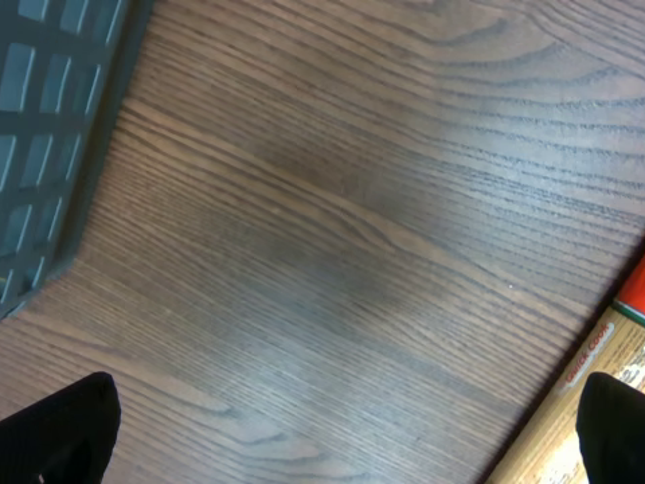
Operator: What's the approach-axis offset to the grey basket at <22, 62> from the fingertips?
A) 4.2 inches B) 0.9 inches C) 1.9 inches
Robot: A)
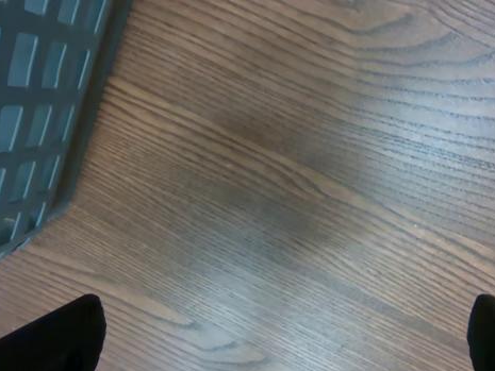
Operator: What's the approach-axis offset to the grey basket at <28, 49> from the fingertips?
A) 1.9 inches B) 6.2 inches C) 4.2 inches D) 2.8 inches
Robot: C)
